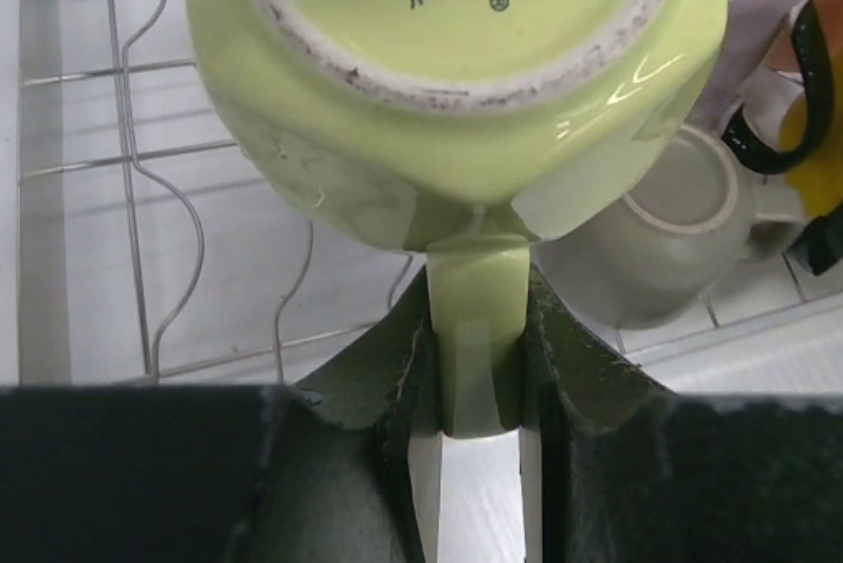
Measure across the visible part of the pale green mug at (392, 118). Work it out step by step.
True span ≈ 7.1 cm
Edges: (221, 118), (685, 118)
Span in the image = 685 - 221 = 464 px
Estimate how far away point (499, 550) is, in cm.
23.2
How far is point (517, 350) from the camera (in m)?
0.115
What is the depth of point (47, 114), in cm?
27.6
